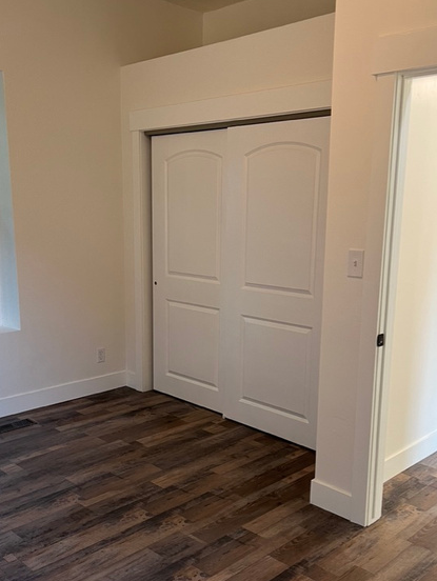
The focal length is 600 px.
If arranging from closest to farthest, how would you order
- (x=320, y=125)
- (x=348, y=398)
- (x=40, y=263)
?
(x=348, y=398)
(x=320, y=125)
(x=40, y=263)

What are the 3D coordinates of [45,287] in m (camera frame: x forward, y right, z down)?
(4.23, -1.21, -0.02)

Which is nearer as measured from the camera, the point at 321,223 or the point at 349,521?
the point at 349,521

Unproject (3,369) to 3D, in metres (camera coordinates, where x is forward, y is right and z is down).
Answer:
(4.06, -1.47, 0.54)

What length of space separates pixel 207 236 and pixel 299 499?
1.91m

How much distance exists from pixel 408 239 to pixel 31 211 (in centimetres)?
247

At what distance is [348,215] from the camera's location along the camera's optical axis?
8.86 ft

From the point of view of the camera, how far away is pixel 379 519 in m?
2.80

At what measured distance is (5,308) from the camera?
13.8ft

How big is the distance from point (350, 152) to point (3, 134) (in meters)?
2.40

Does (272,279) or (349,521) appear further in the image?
(272,279)

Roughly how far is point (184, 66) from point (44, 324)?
1993mm

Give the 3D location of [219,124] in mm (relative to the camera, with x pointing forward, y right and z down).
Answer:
(3981, 6, -1065)

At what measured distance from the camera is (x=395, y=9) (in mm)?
2482

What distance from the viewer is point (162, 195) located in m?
4.47

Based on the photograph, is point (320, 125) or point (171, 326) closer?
point (320, 125)

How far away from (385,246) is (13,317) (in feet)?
8.81

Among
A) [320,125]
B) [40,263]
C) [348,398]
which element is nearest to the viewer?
[348,398]

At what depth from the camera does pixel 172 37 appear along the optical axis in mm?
4870

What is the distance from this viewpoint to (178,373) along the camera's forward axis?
4.52m

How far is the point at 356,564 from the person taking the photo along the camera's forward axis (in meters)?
2.44

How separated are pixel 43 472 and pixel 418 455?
2.13 meters

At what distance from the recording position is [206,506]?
290 centimetres
